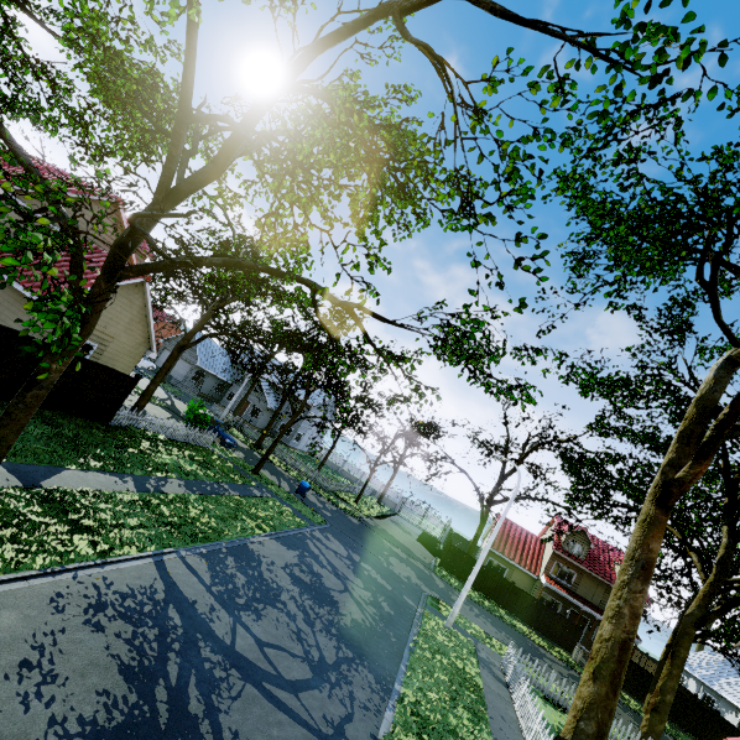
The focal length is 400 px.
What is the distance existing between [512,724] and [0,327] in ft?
67.2

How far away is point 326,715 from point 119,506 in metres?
7.56

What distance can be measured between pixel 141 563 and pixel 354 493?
39430 millimetres

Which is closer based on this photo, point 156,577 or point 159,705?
point 159,705

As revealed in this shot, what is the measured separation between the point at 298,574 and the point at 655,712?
18.4m

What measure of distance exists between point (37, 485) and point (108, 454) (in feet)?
14.6

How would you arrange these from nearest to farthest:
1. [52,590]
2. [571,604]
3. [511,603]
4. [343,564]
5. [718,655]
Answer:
1. [52,590]
2. [343,564]
3. [511,603]
4. [571,604]
5. [718,655]

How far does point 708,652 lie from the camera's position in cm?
4242

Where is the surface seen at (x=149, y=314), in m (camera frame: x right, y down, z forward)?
(-11.68, -2.90, 20.82)

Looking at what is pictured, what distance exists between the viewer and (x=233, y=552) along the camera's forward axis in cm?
1310

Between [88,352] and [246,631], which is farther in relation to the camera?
[88,352]

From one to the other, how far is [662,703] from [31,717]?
25.0m

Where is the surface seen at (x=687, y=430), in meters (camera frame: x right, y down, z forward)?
(12.33, 2.34, 15.51)

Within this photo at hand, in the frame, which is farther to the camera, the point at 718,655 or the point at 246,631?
the point at 718,655

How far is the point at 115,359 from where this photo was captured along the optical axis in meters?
20.5

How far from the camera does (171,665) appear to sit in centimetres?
711

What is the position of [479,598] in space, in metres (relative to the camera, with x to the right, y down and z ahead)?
(8.32, 17.41, 30.09)

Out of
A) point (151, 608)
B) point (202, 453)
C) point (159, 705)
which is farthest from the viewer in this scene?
point (202, 453)

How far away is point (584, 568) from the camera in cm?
3581

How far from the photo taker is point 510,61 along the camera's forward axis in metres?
5.30

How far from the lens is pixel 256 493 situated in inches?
844

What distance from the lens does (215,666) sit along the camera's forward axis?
7.72 meters

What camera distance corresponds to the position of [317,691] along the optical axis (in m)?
8.82
